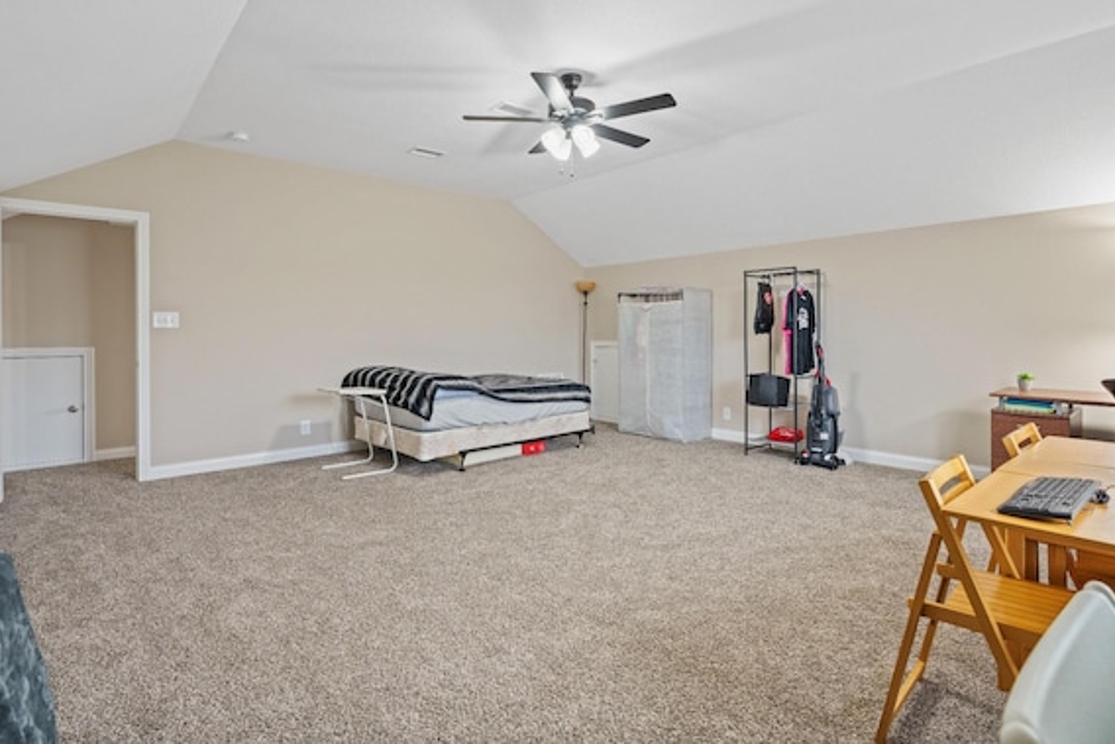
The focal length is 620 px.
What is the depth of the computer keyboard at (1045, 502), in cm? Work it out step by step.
Endpoints: (1010, 495), (1106, 500)
Real size ≈ 24.6 cm
Apparent size = sqrt((1106 - 1010)^2 + (500 - 495)^2) = 96 px
Distance from the camera = focal length * real size / apparent size = 620 * 24.6 / 96 = 158.9 cm
